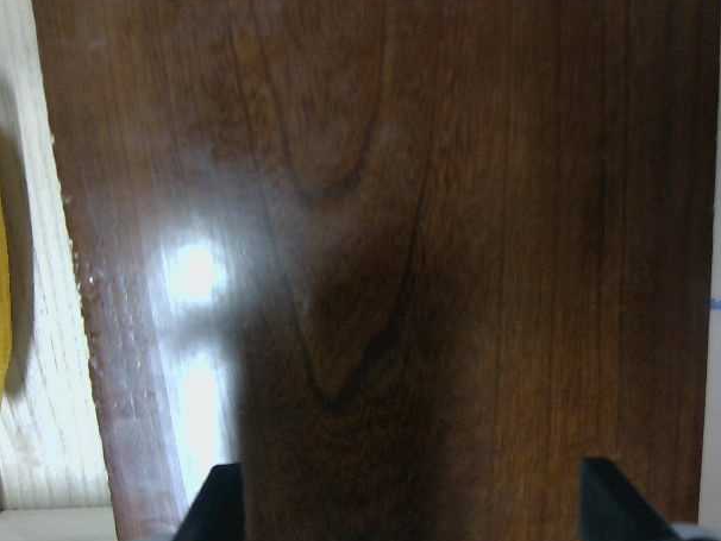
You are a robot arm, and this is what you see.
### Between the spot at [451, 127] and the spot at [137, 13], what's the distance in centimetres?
12.1 cm

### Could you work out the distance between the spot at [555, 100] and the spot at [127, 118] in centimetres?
15.9 cm

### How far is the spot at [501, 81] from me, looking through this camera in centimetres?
20.6 cm

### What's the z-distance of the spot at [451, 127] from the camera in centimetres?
20.9 cm

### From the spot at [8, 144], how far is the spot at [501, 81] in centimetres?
26.3 cm

